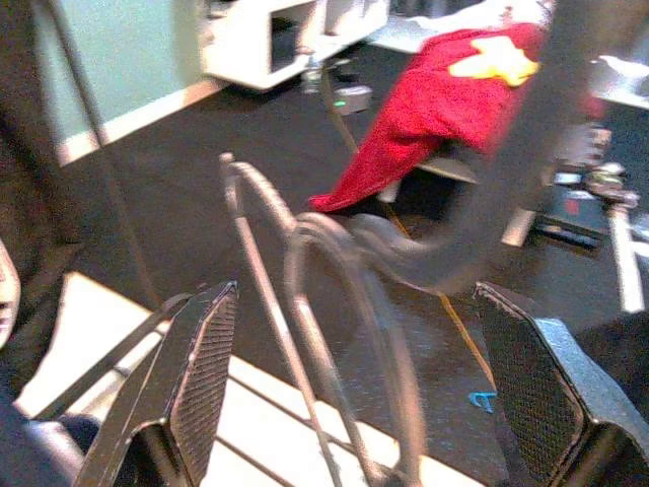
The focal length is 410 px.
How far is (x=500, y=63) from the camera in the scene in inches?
45.38

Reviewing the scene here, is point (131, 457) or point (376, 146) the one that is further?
point (376, 146)

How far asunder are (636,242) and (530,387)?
1686 mm

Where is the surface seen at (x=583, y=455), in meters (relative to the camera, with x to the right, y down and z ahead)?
(0.043, 0.036, 0.068)

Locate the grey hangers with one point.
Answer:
(318, 349)

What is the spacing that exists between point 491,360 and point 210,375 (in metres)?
0.07

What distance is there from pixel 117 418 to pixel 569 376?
0.254 ft

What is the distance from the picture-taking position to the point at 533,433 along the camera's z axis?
0.260 ft

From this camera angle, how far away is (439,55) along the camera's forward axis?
1244mm

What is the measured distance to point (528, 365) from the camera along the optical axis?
0.08m

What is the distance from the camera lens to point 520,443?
0.275 feet

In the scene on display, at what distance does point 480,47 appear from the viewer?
1.23 meters

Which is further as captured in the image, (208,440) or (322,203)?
(322,203)

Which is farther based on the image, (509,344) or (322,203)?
(322,203)

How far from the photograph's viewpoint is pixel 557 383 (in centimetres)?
7.3

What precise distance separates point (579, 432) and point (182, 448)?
66mm

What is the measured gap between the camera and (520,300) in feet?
0.32

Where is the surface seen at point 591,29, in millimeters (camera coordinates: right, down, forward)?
(52, -41, 80)
